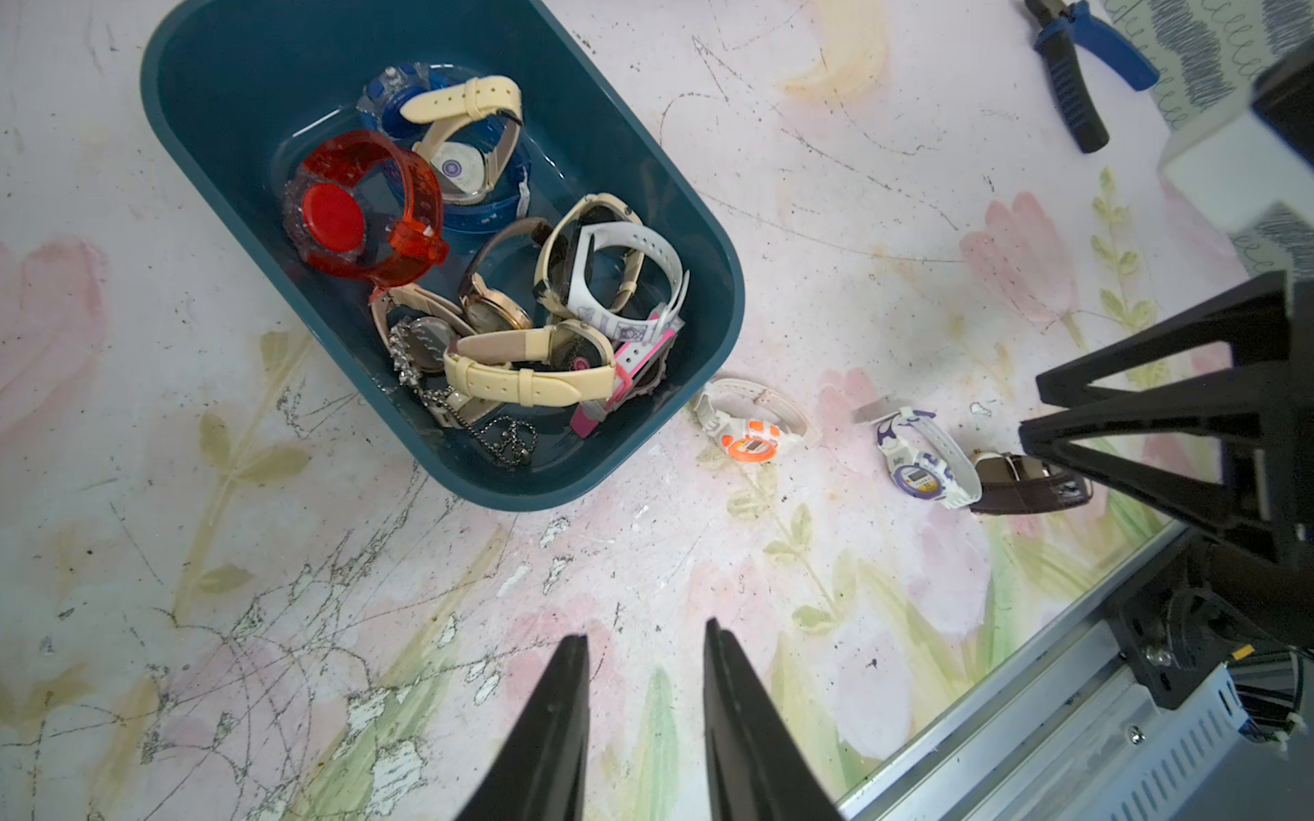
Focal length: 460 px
camera-nearest of the orange-and-white watch at (755, 440) and the beige-strapped watch at (472, 357)	The beige-strapped watch.
the beige-strapped watch at (472, 357) longest dimension	0.071 metres.
